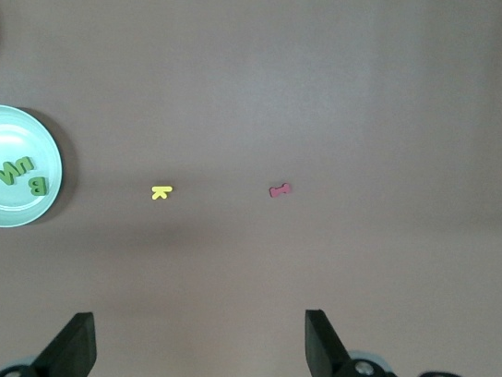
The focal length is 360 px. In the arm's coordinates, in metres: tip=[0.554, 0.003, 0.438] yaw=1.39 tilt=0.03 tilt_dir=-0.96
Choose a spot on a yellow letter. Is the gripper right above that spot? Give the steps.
Yellow letter: pixel (162, 193)
Where the gripper would land: (220, 186)
Error right in the image ≈ -0.096 m
Error up in the image ≈ -0.010 m
Image right, in the arm's axes = (cos(yaw), sin(yaw)) = (cos(1.39), sin(1.39)) = (0.180, 0.984)
Image up, in the arm's axes = (-sin(yaw), cos(yaw)) = (-0.984, 0.180)
Move = error right × image right + error up × image up = -0.096 × (0.180, 0.984) + (-0.010) × (-0.984, 0.180) = (-0.007, -0.096) m
New position = tip + move = (0.554, 0.003) + (-0.007, -0.096) = (0.547, -0.093) m
Length of the move = √((-0.007)² + (-0.096)²) = 0.096 m
Lined up (within 0.02 m)? 0.096 ≥ 0.02, so no
